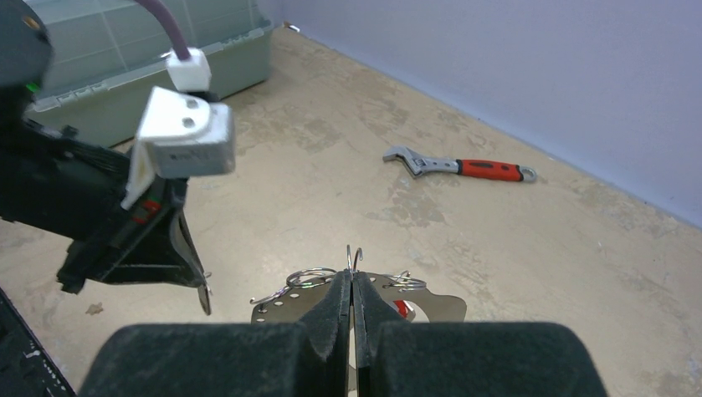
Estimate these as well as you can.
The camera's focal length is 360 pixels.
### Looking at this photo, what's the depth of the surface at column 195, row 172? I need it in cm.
20.2

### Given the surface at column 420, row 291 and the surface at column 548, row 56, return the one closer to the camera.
surface at column 420, row 291

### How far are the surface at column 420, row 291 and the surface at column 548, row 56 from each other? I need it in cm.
58.5

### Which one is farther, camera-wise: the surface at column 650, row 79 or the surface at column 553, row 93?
surface at column 553, row 93

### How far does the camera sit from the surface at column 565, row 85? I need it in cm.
60.0

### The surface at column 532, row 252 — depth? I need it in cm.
50.1

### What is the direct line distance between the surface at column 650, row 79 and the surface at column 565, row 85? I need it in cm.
11.3

